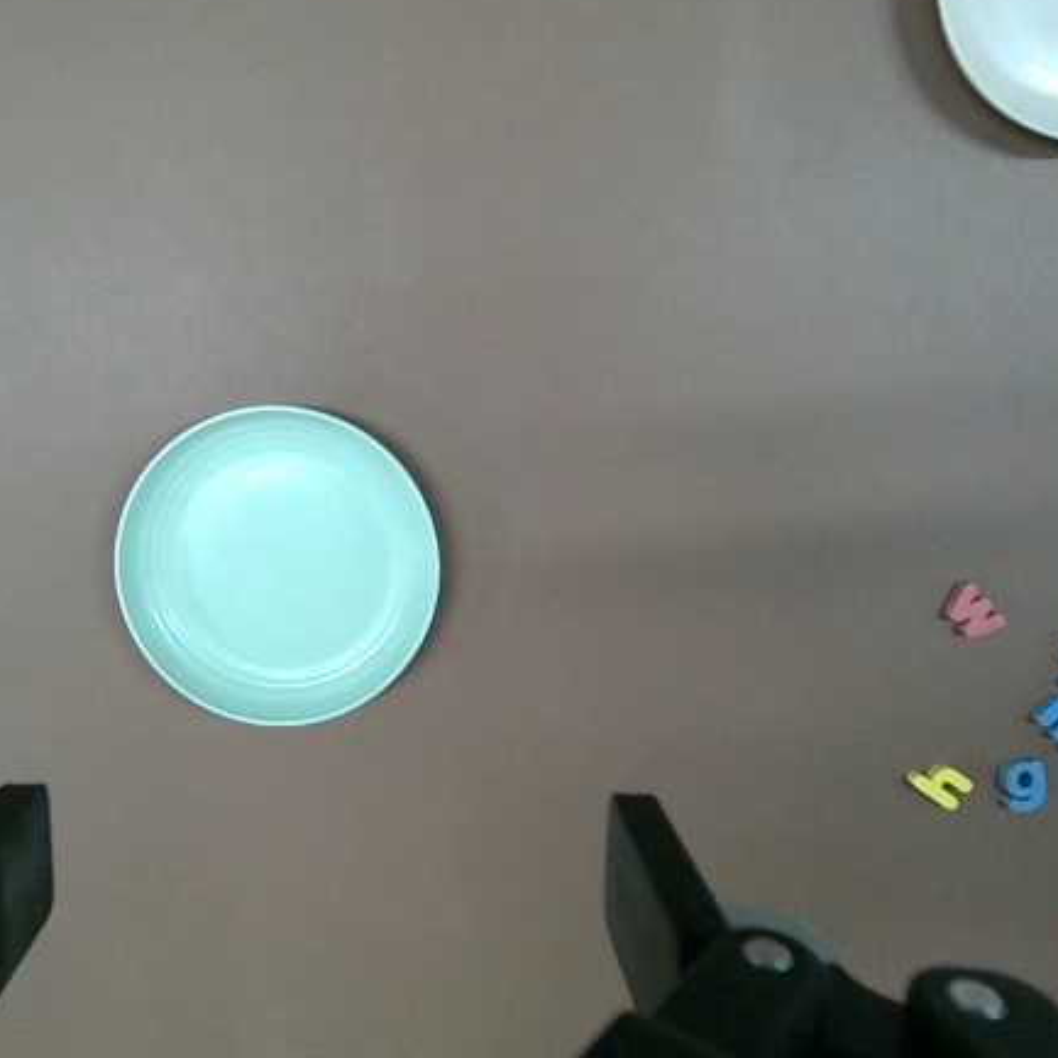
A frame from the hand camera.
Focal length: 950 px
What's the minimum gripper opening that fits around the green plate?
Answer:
around 19.9 centimetres
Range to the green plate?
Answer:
around 60.0 centimetres
